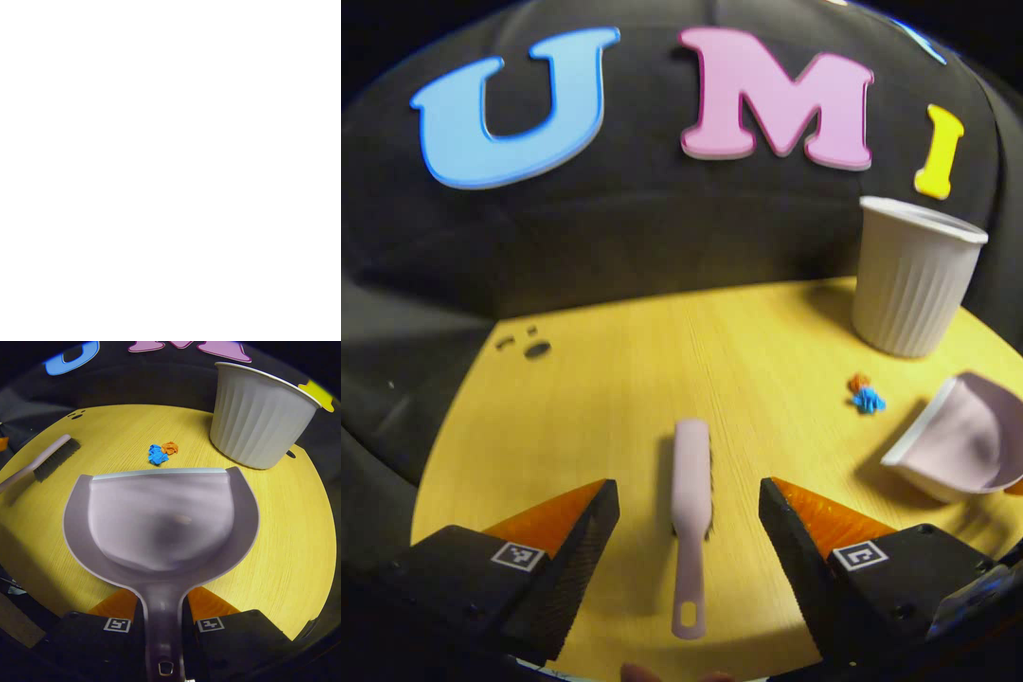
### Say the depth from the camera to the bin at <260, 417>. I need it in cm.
17.3 cm

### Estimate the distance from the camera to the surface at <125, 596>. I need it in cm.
10.4 cm

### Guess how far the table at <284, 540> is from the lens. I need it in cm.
22.0 cm

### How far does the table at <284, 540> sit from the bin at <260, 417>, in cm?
25.2 cm

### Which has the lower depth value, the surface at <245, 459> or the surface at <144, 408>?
the surface at <245, 459>

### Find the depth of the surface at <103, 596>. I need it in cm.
16.3 cm

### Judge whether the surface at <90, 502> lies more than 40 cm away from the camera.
no

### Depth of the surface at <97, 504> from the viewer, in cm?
18.2 cm

